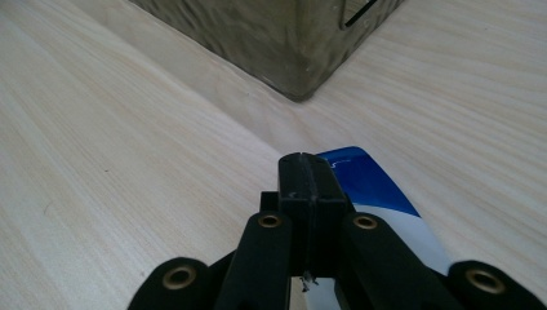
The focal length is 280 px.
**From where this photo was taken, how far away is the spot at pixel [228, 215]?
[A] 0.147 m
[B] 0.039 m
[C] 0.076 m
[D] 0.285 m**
[A] 0.147 m

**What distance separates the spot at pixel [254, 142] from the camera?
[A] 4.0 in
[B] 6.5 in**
[B] 6.5 in

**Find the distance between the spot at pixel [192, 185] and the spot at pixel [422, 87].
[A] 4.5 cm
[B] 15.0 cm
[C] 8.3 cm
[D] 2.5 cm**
[B] 15.0 cm

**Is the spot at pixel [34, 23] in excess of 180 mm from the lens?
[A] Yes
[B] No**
[A] Yes

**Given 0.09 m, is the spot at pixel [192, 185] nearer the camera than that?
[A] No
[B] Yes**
[A] No

